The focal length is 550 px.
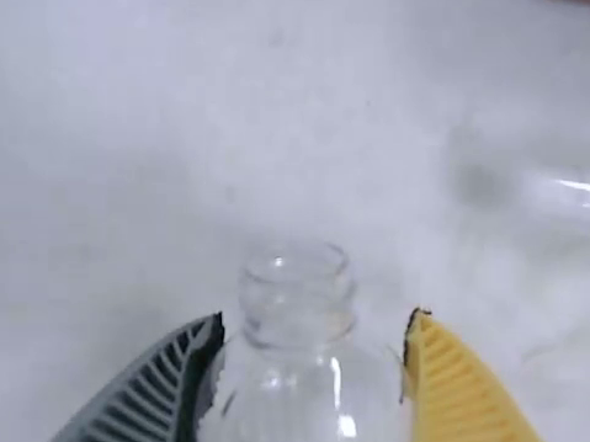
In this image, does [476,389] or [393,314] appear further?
[393,314]

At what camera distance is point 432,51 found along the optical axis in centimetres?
15.1

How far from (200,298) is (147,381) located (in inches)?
1.88

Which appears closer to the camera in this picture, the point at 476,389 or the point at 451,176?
the point at 476,389

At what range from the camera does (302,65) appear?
0.15 metres

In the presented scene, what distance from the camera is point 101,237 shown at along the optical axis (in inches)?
5.83

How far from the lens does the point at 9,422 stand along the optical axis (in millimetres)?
148

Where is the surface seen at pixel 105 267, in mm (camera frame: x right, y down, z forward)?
(-51, 13, 148)

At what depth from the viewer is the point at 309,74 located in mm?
150

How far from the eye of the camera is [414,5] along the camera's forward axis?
0.495 feet

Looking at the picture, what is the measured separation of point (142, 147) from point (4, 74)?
0.04 m

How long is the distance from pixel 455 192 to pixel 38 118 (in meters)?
0.11

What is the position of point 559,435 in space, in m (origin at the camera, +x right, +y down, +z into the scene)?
(0.072, 0.059, 0.152)

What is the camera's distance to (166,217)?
0.15m

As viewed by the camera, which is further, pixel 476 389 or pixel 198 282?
pixel 198 282

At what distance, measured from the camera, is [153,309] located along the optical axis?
0.15 m

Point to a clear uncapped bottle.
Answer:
(297, 299)

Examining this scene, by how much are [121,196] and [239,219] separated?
32mm
